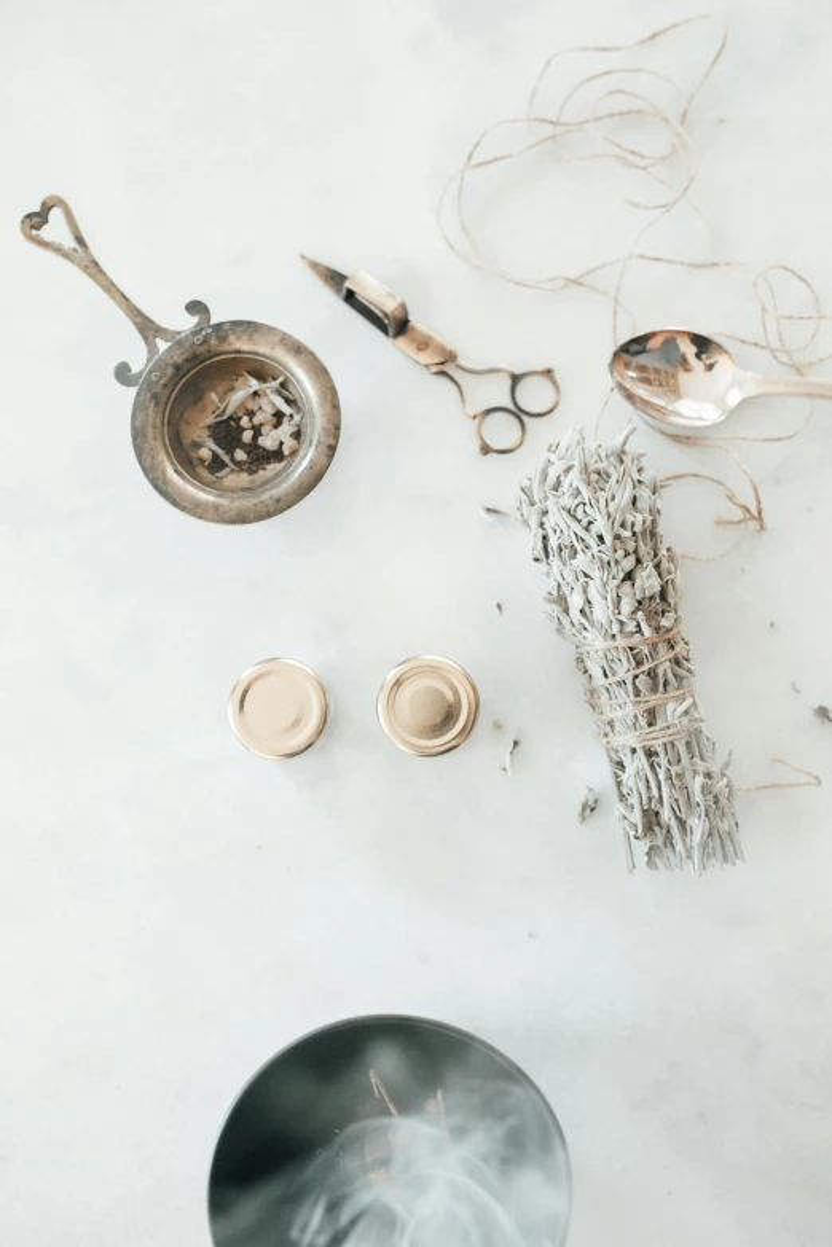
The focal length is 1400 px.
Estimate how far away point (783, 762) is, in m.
0.569
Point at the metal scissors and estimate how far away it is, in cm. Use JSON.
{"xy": [435, 349], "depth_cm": 57.0}
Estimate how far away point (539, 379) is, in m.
0.578
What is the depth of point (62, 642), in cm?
58.3
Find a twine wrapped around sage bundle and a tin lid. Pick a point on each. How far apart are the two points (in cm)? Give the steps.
Twine wrapped around sage bundle: pixel (631, 648), depth ≈ 52.3 cm
Tin lid: pixel (278, 707), depth ≈ 56.6 cm
Offset across the image ≈ 13.8 cm
Depth offset = 56.6 - 52.3 = 4.3 cm
Straight-line distance = sqrt(offset across the image^2 + depth offset^2) = sqrt(13.8^2 + 4.3^2) = 14.5 cm
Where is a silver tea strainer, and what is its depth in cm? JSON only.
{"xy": [215, 402], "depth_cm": 56.9}
